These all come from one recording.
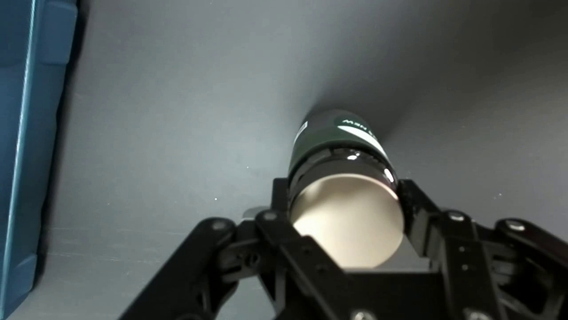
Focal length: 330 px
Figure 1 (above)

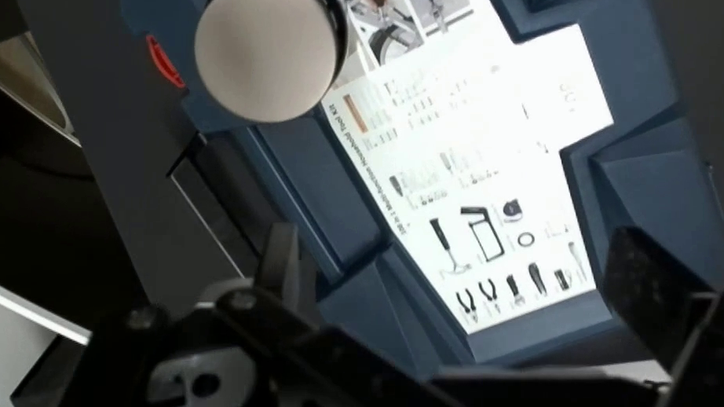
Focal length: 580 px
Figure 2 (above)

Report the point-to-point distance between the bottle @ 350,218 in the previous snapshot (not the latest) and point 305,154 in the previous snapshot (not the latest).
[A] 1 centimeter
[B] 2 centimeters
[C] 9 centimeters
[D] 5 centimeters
D
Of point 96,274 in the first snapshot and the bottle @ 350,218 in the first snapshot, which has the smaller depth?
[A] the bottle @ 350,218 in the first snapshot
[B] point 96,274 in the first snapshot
A
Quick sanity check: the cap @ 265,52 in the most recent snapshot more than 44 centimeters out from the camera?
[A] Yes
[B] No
B
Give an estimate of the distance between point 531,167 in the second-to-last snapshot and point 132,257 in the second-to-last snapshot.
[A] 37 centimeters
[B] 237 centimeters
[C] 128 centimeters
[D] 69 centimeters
A
